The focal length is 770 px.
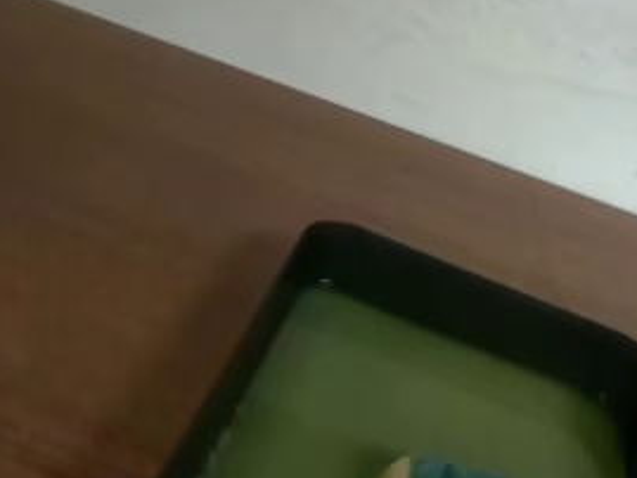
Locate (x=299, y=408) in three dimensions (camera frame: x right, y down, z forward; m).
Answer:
(-0.008, 0.072, 0.340)

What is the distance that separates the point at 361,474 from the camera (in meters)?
0.320

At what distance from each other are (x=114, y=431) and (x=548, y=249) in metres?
0.332

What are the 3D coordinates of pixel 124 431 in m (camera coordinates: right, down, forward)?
(-0.076, 0.075, 0.308)

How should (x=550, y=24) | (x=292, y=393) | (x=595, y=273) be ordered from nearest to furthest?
(x=292, y=393) → (x=595, y=273) → (x=550, y=24)

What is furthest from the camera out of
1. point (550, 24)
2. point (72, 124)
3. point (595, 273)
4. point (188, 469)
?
point (550, 24)

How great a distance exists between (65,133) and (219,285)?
0.157 metres

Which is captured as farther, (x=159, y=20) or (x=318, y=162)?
(x=159, y=20)

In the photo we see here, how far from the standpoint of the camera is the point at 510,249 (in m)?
0.514

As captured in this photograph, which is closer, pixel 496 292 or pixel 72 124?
pixel 496 292

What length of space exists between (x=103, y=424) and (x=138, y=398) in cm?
2.0

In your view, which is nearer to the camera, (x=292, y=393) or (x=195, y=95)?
(x=292, y=393)

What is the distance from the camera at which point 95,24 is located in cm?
62.0

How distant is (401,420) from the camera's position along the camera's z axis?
1.153ft

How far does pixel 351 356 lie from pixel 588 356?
12.2 cm

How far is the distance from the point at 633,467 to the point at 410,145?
0.309 metres

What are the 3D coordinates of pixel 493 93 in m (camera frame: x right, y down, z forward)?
(0.138, -0.115, 0.598)

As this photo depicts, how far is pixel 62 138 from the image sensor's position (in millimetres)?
466

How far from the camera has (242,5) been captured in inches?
24.01

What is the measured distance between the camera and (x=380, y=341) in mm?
391

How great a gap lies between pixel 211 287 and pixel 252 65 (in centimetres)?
29.2

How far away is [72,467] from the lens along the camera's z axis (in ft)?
0.948

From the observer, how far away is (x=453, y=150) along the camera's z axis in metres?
0.623
